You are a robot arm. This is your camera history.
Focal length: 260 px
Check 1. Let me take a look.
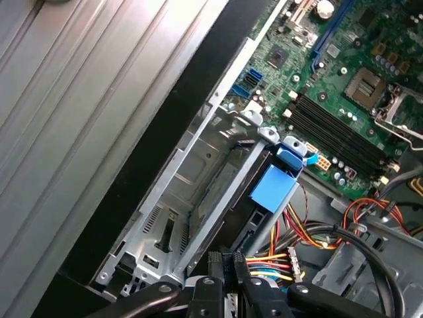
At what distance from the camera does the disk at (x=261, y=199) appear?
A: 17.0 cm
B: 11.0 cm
A

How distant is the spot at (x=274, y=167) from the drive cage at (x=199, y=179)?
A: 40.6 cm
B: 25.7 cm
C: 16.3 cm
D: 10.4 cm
C

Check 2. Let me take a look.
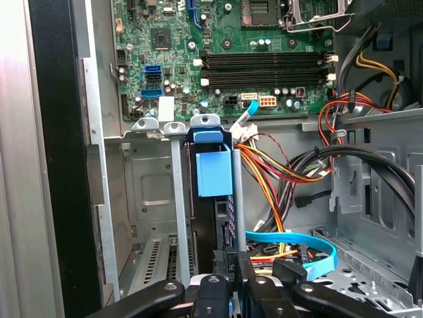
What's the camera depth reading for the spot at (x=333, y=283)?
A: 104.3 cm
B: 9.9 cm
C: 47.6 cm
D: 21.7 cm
D

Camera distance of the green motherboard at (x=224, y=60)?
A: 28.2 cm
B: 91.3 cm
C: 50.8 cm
A

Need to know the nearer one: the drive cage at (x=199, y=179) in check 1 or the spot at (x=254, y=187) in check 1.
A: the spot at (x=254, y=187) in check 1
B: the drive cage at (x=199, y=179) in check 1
A

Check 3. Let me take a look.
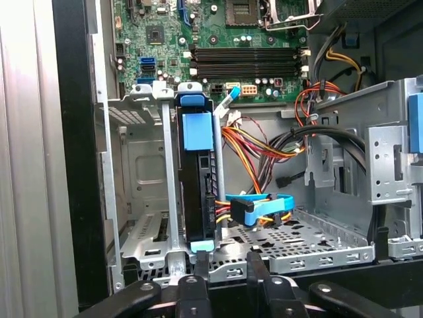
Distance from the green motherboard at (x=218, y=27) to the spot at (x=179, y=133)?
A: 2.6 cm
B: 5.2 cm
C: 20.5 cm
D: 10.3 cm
C

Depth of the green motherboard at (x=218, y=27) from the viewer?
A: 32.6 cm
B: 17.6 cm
A

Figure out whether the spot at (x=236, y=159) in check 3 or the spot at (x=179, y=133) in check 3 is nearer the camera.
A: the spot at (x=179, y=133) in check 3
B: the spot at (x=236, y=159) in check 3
A

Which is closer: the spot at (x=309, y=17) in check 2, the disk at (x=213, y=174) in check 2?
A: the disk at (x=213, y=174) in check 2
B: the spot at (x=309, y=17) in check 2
A

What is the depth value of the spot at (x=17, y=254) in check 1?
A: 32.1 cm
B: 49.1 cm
A

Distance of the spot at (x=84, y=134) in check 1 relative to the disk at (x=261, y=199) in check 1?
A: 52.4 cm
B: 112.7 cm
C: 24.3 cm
C

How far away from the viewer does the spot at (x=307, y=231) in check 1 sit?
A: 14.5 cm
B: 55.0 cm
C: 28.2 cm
C

